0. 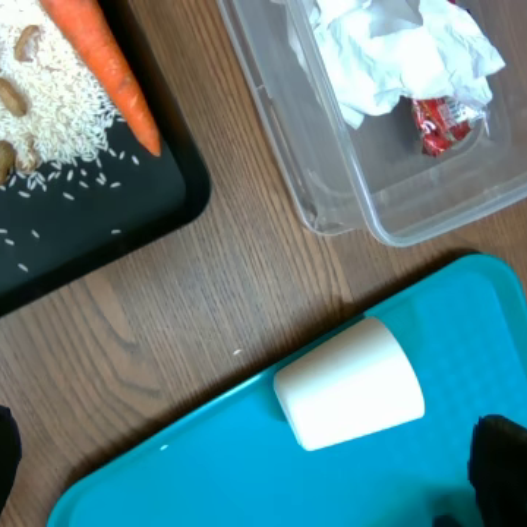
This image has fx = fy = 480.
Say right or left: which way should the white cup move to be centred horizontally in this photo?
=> left
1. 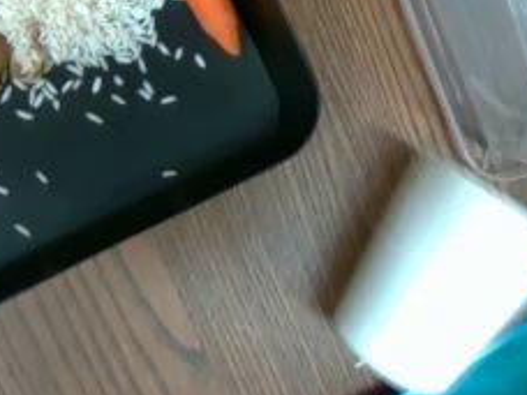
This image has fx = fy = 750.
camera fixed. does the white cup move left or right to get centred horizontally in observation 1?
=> left
